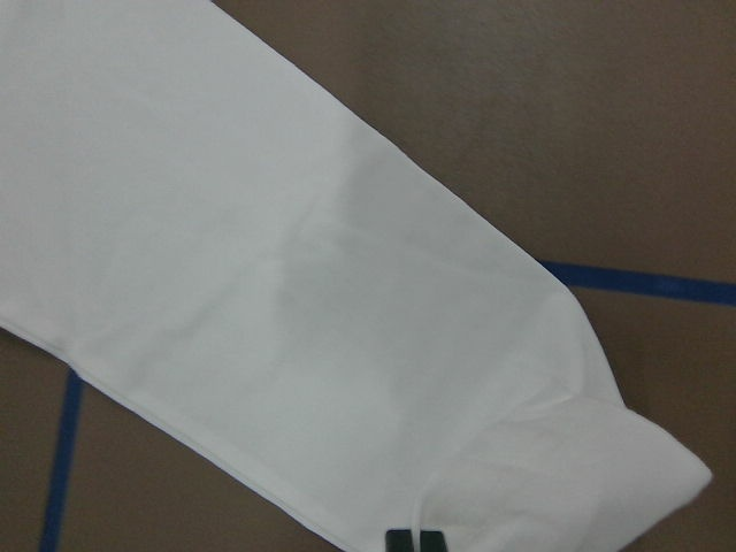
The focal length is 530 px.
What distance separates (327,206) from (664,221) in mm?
160

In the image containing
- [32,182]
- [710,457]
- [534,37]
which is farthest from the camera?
[32,182]

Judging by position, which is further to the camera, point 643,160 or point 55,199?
point 55,199

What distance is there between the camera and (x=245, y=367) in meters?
0.262

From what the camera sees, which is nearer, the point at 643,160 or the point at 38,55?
the point at 643,160

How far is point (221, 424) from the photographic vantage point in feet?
0.855

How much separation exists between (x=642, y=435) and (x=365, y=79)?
207 millimetres

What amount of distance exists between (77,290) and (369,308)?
153 millimetres

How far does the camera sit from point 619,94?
0.256m

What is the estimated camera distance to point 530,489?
0.681 ft

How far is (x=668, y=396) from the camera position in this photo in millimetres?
239

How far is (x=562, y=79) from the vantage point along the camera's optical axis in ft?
0.854

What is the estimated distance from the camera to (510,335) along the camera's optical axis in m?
0.248

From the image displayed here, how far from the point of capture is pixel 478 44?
0.876 ft

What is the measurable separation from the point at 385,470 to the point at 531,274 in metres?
0.115

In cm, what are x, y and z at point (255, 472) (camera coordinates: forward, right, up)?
(25.6, -5.5, -9.5)

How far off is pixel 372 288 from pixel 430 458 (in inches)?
3.31

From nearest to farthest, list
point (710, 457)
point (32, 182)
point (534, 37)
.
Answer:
point (710, 457), point (534, 37), point (32, 182)

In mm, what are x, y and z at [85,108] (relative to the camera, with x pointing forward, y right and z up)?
(288, -154, 90)

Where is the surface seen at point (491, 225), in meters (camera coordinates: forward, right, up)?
(0.256, 0.059, 0.023)

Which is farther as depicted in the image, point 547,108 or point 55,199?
point 55,199

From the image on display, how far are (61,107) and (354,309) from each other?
19.7cm

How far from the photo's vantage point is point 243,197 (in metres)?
0.272
